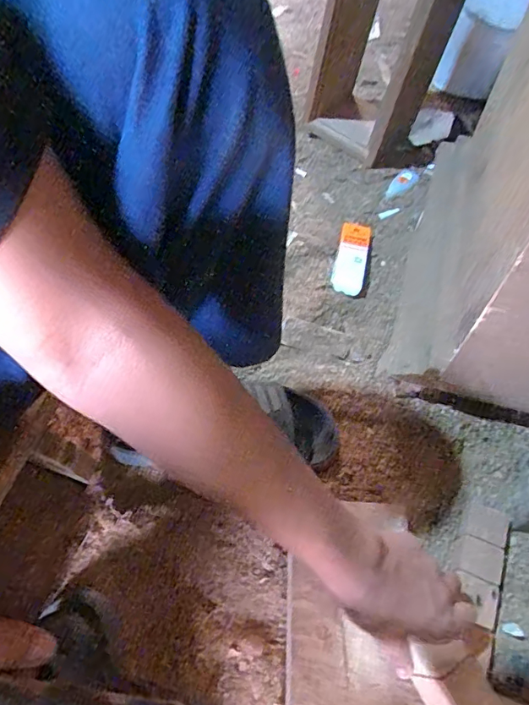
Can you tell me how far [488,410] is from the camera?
56.1 centimetres

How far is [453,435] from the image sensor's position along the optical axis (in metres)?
0.558

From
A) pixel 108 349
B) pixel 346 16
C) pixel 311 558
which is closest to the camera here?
pixel 108 349

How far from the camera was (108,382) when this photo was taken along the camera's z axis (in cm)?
21.7

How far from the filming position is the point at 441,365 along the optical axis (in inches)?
19.67

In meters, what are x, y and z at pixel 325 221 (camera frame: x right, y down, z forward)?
(0.094, -0.201, 0.735)

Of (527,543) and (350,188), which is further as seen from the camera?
(350,188)

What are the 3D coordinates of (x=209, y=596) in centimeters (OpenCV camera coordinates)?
(-5.6, 24.8, 48.9)

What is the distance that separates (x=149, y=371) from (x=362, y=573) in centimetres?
20.4

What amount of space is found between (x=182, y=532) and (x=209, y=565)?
45 mm

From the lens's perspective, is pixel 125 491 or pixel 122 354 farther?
pixel 125 491

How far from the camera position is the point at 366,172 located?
791mm

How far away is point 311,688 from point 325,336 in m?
0.374

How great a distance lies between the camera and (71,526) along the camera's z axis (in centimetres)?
51.6

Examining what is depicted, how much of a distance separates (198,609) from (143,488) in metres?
0.136

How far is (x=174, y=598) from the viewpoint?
1.602 ft

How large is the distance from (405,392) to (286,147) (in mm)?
405

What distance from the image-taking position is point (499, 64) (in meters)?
0.802

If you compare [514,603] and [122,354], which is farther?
[514,603]

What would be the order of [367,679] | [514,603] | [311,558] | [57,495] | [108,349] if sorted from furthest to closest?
[57,495] > [514,603] > [367,679] > [311,558] > [108,349]

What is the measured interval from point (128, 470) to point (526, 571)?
16.76 inches

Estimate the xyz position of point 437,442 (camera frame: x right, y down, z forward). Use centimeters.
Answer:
(20.0, 10.4, 55.6)

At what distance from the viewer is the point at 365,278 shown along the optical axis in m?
0.694
